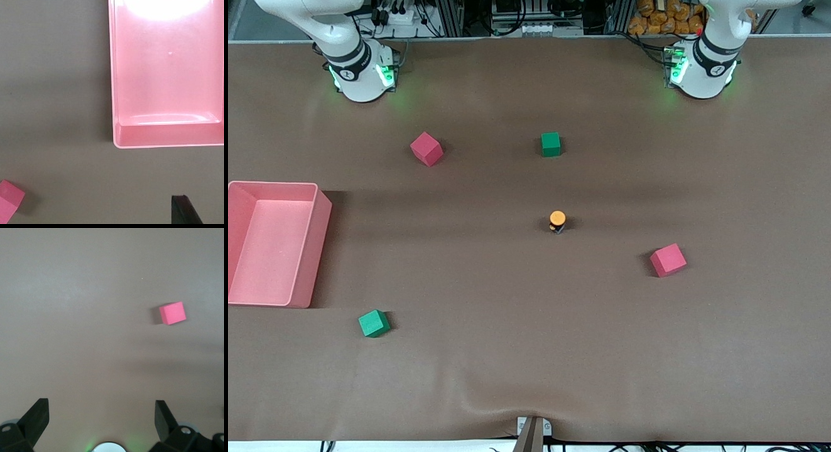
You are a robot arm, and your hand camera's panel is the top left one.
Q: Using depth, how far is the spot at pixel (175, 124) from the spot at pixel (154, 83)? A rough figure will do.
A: Around 10 centimeters
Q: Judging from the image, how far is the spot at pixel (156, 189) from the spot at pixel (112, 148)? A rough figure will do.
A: Around 14 centimeters
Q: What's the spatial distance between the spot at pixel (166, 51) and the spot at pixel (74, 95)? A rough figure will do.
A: Around 21 centimeters
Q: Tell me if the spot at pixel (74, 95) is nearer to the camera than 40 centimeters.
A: No
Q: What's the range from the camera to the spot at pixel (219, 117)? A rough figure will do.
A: Around 65 centimeters
